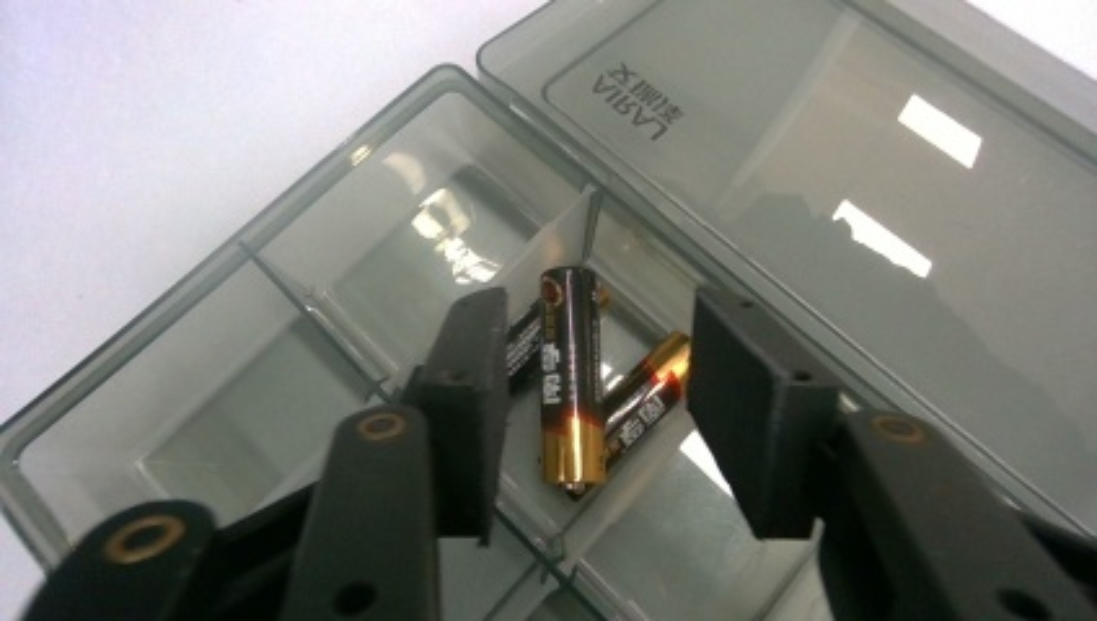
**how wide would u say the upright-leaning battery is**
0.5 inches or so.

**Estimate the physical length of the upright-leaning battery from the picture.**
Best guess, 2.1 inches.

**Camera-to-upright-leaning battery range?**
It's 5.2 inches away.

